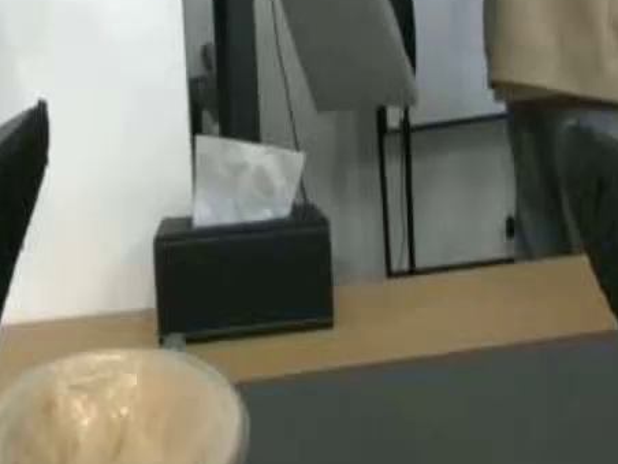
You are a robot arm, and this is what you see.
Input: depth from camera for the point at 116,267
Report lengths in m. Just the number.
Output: 0.90
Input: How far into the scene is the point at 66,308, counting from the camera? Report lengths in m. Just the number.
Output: 0.89
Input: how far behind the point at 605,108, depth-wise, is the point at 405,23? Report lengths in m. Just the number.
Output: 0.67
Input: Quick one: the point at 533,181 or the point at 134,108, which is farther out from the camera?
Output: point at 533,181
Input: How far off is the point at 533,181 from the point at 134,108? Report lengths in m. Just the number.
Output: 0.99
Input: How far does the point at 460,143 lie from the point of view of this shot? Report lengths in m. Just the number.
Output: 3.08
